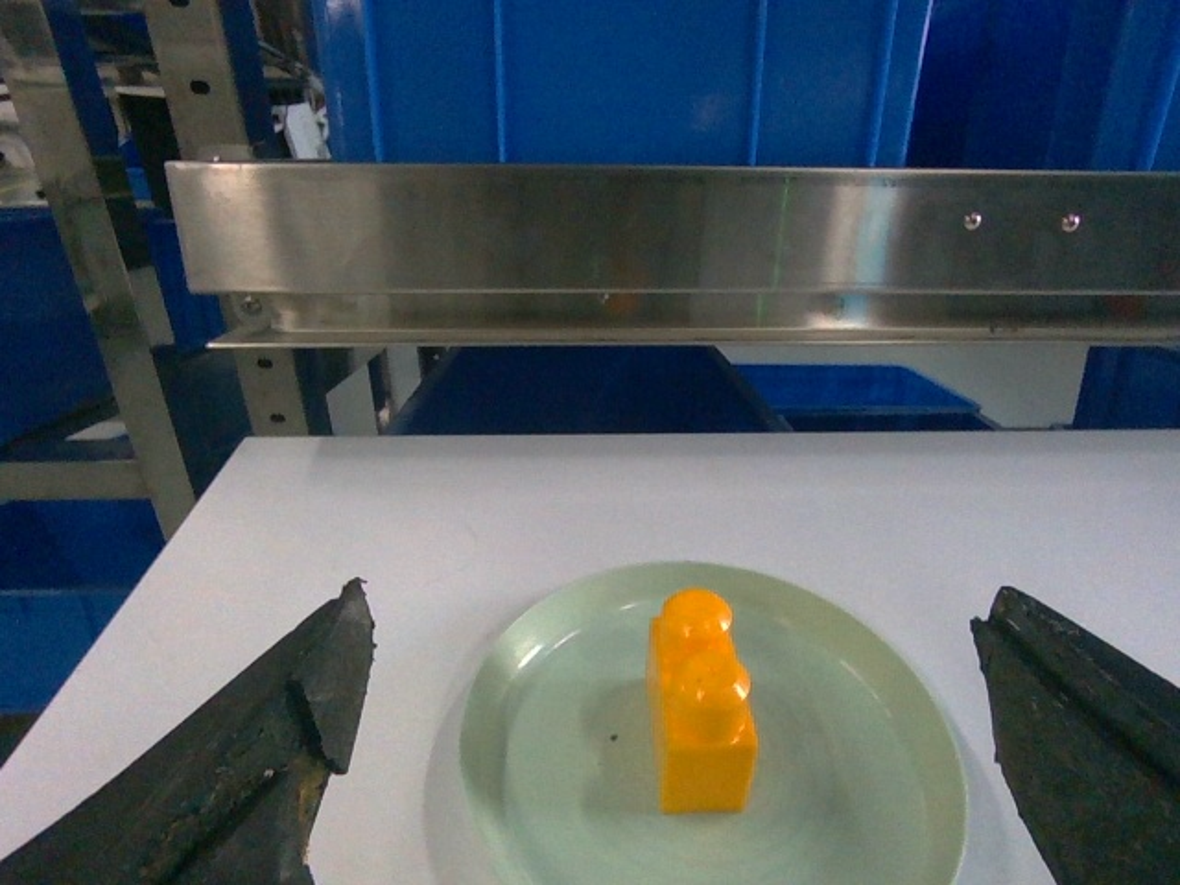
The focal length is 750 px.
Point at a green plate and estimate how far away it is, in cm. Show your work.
Pixel: (867, 812)
Endpoints: (461, 723), (943, 723)
Apparent size = 943 - 461 = 482 px
Real size: about 18.1 cm
Depth = focal length * real size / apparent size = 750 * 18.1 / 482 = 28.2 cm
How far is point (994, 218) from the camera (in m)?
0.427
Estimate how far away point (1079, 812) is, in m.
0.083
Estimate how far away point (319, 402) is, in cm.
61.7
